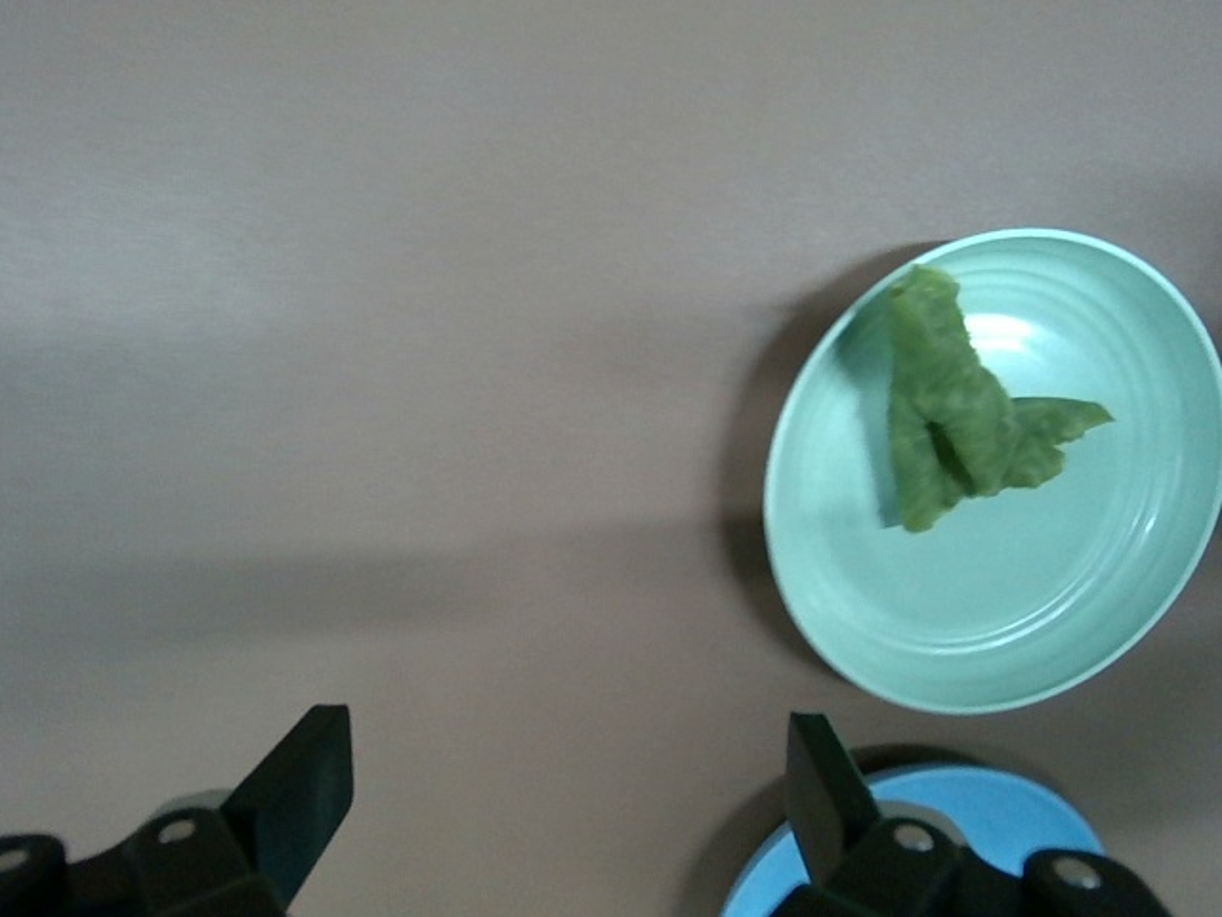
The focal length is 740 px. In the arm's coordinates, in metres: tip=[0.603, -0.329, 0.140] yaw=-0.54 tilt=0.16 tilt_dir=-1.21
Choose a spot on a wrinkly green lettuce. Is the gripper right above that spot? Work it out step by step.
Wrinkly green lettuce: at (965, 440)
Spot straight below the gripper: (549, 555)
Offset right in the image ~ 0.161 m
Offset up in the image ~ 0.046 m
Image right, in the arm's axes = (cos(yaw), sin(yaw)) = (cos(-0.54), sin(-0.54)) = (0.858, -0.514)
Image up, in the arm's axes = (-sin(yaw), cos(yaw)) = (0.514, 0.858)
Move = offset right * image right + offset up * image up = 0.161 * (0.858, -0.514) + 0.046 * (0.514, 0.858) = (0.162, -0.043) m
Target = tip + move = (0.603, -0.329) + (0.162, -0.043) = (0.765, -0.372) m
Length of the move = sqrt(0.162**2 + (-0.043)**2) = 0.168 m
Lined up (within 0.02 m)? 0.168 >= 0.02, so no
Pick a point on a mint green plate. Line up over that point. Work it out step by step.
Mint green plate: at (986, 612)
Spot straight below the gripper: (549, 555)
Offset right in the image ~ 0.191 m
Offset up in the image ~ -0.034 m
Image right, in the arm's axes = (cos(yaw), sin(yaw)) = (cos(-0.54), sin(-0.54)) = (0.858, -0.514)
Image up, in the arm's axes = (-sin(yaw), cos(yaw)) = (0.514, 0.858)
Move = offset right * image right + offset up * image up = 0.191 * (0.858, -0.514) + (-0.034) * (0.514, 0.858) = (0.146, -0.127) m
Target = tip + move = (0.603, -0.329) + (0.146, -0.127) = (0.749, -0.456) m
Length of the move = sqrt(0.146**2 + (-0.127)**2) = 0.194 m
Lined up before the move (within 0.02 m)? 0.194 >= 0.02, so no
